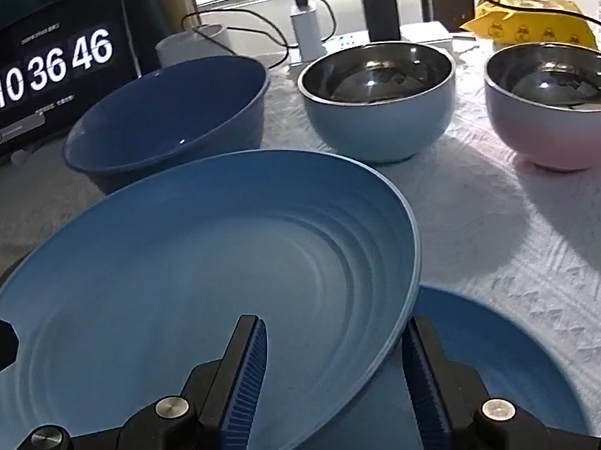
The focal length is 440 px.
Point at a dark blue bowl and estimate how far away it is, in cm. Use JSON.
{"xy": [170, 119], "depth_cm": 35.5}
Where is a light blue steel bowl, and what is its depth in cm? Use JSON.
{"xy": [376, 110], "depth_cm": 26.8}
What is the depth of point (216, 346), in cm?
16.4
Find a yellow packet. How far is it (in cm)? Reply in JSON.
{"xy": [535, 26], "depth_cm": 38.0}
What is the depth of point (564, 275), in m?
0.220
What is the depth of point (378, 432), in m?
0.173
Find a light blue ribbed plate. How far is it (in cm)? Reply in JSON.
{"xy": [196, 301], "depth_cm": 18.5}
